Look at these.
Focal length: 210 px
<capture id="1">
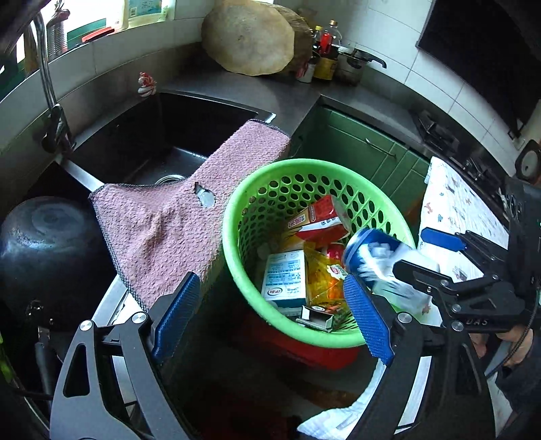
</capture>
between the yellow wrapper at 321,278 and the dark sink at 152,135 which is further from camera The dark sink lies farther out.
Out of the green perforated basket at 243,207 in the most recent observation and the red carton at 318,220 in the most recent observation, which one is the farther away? It's the red carton.
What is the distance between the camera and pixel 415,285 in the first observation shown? About 5.1 inches.
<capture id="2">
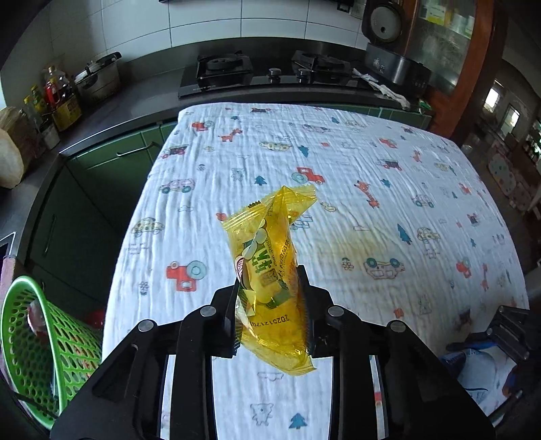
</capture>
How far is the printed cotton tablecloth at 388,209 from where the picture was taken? I'd say 10.4 inches.
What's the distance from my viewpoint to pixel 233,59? Looks like 23.1 inches.
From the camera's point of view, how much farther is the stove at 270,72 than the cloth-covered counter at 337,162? Just about 10.2 inches.
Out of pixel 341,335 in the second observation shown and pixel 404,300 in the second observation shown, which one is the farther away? Looks like pixel 404,300 in the second observation shown.
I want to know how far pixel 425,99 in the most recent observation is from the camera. It's 28.5 inches away.
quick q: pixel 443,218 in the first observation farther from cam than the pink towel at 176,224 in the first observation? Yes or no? Yes
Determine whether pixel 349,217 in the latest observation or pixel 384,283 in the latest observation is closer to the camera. Pixel 384,283 in the latest observation sits closer.
